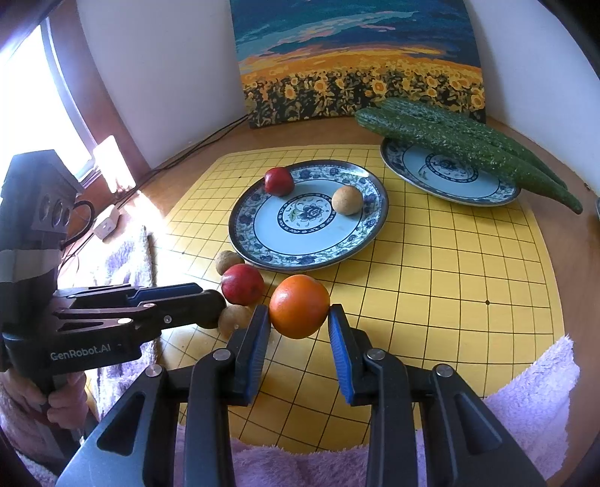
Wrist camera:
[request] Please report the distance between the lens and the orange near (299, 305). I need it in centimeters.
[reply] Looks like 10.8cm.
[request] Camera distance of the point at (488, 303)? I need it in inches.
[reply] Roughly 4.8in.
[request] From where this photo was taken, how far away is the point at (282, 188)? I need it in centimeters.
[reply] 22.4cm, roughly.
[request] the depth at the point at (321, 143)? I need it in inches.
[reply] Depth: 12.5in.
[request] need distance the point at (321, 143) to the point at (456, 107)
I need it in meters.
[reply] 0.280m or so.
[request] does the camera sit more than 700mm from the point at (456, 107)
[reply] no
